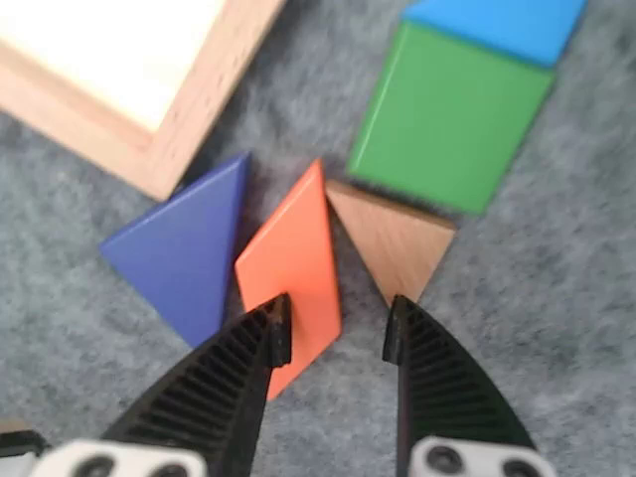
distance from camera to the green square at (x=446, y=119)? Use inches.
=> 4.1 inches
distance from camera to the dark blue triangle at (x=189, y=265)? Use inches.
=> 4.7 inches
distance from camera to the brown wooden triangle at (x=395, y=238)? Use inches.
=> 4.7 inches
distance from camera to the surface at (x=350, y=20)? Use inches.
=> 3.9 inches
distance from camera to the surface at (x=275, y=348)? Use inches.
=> 4.3 inches
